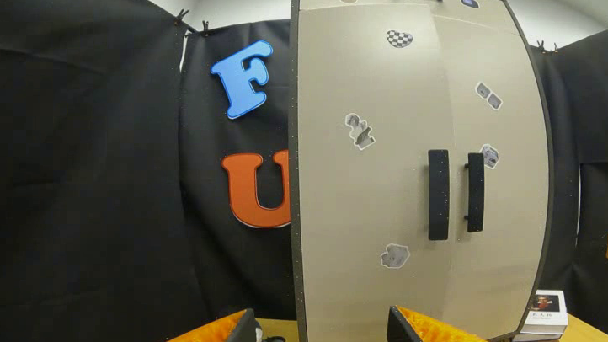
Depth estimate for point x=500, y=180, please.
37.3 cm

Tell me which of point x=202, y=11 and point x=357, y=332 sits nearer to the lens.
point x=357, y=332

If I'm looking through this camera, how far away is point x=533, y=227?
36.2 cm

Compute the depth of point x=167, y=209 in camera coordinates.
86.8 cm

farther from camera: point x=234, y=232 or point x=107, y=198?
point x=234, y=232

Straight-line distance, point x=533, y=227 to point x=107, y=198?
105.4 cm

